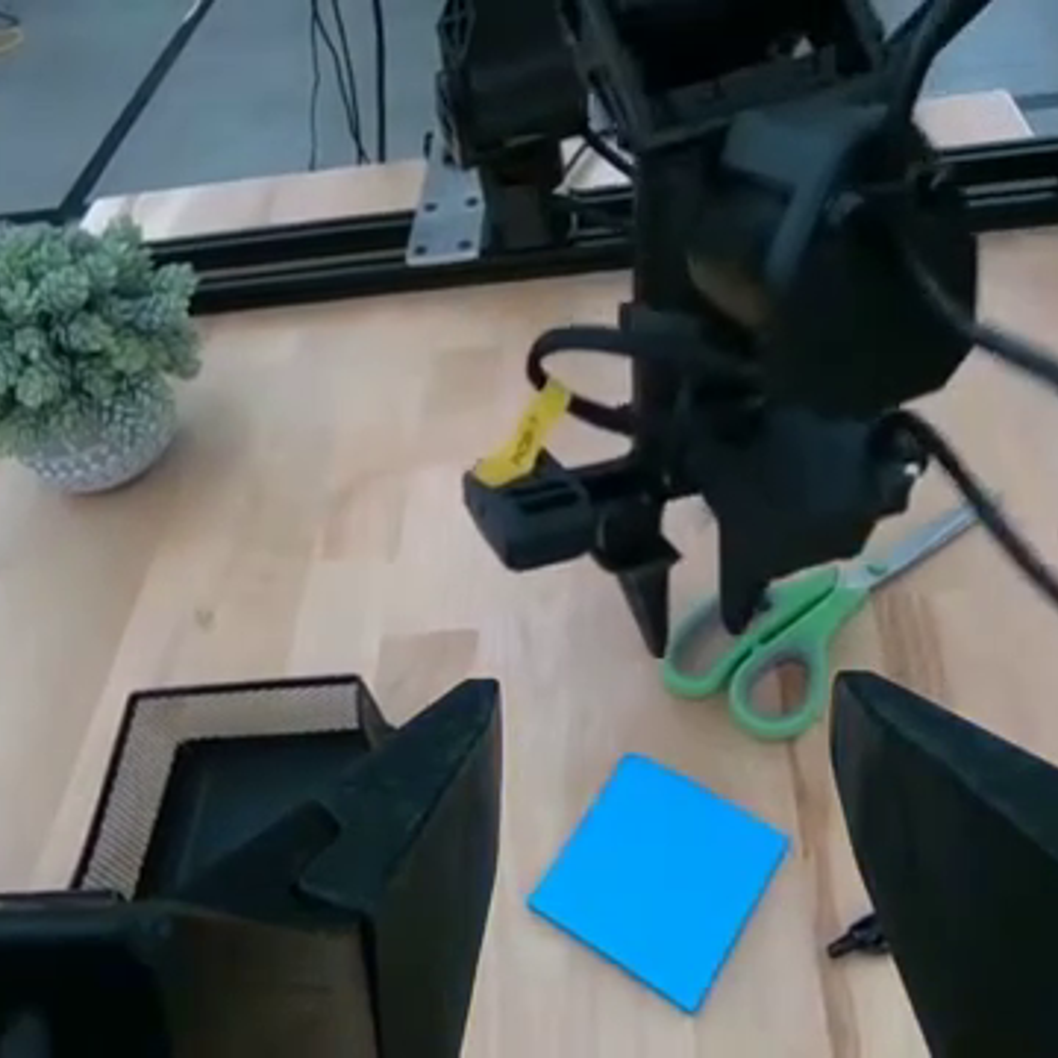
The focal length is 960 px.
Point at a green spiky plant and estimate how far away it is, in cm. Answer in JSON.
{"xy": [57, 327], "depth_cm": 48.5}
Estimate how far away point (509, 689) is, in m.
0.441
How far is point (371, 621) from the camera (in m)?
0.477
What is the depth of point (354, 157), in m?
2.653
